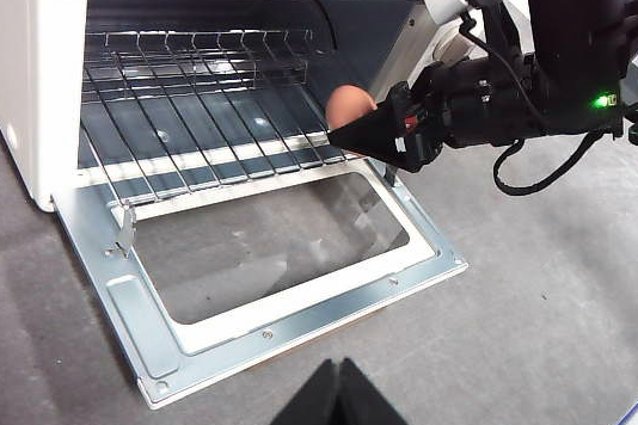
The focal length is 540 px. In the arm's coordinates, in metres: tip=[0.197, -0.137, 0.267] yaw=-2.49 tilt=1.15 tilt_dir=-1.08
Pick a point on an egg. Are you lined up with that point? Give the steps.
Egg: at (350, 104)
Going straight down, the gripper lands: below the picture
Offset right in the picture ≈ 0.055 m
Offset up in the picture ≈ 0.331 m
Picture right, in the arm's axes = (cos(yaw), sin(yaw)) = (cos(-2.49), sin(-2.49)) = (-0.795, -0.606)
Picture up, in the arm's axes = (-sin(yaw), cos(yaw)) = (0.606, -0.795)
Move = offset right × picture right + offset up × picture up = 0.055 × (-0.795, -0.606) + 0.331 × (0.606, -0.795) = (0.157, -0.296) m
Goal = tip + move = (0.197, -0.137) + (0.157, -0.296) = (0.354, -0.433) m
Length of the move = √(0.157² + (-0.296)²) = 0.335 m
Lined up (within 0.02 m)? 0.335 ≥ 0.02, so no
